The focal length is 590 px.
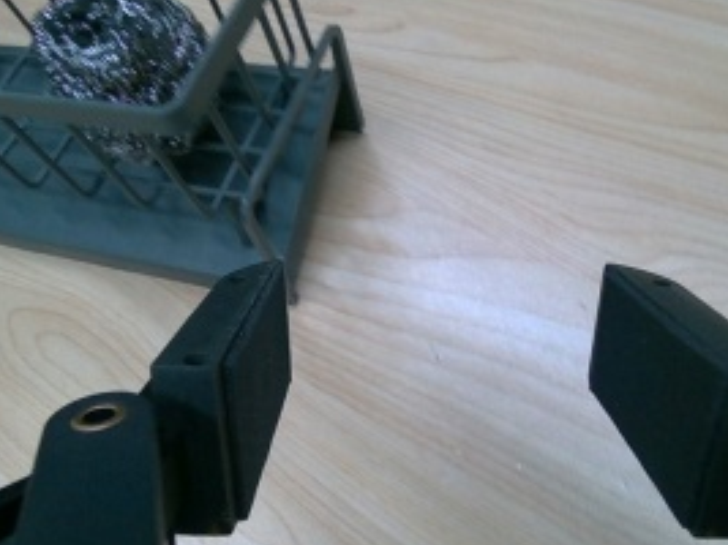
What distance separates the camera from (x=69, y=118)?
7.17 inches

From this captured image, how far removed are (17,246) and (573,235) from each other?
0.250 m

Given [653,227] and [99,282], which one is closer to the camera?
[653,227]

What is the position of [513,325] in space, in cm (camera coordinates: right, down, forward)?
(5.6, 2.0, 21.6)

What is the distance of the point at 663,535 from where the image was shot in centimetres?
17.4

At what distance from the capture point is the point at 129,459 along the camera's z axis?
2.47 inches

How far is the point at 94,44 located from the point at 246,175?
6.2cm

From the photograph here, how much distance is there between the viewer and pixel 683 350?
0.257ft

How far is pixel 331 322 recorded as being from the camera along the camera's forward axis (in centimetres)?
23.2

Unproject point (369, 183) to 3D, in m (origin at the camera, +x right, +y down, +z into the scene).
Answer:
(0.003, -0.039, 0.262)

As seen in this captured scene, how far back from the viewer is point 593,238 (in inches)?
8.94

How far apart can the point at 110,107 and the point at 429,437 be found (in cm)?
14.4

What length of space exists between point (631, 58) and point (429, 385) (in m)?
0.180

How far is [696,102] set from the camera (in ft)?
0.817

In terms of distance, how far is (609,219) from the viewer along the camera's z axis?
0.230m

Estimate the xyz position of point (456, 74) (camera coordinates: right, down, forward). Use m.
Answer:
(0.045, -0.095, 0.284)

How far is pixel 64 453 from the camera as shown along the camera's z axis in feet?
0.209

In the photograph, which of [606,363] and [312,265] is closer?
[606,363]

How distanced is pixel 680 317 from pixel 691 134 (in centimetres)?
19.5

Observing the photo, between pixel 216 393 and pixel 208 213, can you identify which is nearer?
pixel 216 393

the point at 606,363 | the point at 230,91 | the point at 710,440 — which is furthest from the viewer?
the point at 230,91

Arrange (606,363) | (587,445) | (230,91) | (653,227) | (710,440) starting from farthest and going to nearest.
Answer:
(230,91), (653,227), (587,445), (606,363), (710,440)

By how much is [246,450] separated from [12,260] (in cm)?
25.3
